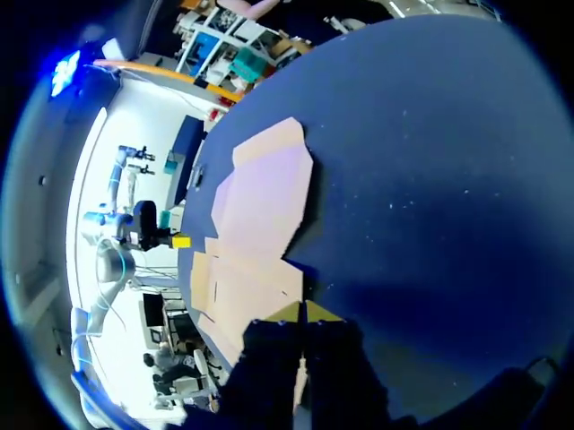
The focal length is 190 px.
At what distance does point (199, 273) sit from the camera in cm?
35.5

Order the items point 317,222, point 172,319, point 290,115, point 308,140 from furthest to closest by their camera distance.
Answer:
1. point 172,319
2. point 290,115
3. point 308,140
4. point 317,222

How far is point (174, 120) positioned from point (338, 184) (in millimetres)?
3574

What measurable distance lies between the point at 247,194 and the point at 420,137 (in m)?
0.25

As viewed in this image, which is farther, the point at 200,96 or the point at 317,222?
the point at 200,96

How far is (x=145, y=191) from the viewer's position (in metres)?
2.18

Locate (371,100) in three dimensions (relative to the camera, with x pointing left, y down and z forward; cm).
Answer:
(-7.4, -13.5, 15.1)

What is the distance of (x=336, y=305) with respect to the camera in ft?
0.49

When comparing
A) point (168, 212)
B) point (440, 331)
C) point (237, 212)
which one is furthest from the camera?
point (168, 212)

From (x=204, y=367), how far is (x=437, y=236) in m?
2.37

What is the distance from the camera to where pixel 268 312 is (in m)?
0.21

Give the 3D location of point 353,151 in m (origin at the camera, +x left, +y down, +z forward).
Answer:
(-0.050, -0.074, 0.161)

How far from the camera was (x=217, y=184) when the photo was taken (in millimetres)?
411

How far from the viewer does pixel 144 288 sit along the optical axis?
1353 millimetres

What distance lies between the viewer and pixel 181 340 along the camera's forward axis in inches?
80.14

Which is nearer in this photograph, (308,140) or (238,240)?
(308,140)

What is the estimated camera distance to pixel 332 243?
0.541ft

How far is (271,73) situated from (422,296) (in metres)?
2.91

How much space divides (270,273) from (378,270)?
0.13 meters

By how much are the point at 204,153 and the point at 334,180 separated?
0.66 meters

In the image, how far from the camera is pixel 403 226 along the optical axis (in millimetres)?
123

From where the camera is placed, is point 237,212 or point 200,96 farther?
point 200,96

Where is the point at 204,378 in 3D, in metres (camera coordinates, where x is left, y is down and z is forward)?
(1.567, 2.413, 2.034)
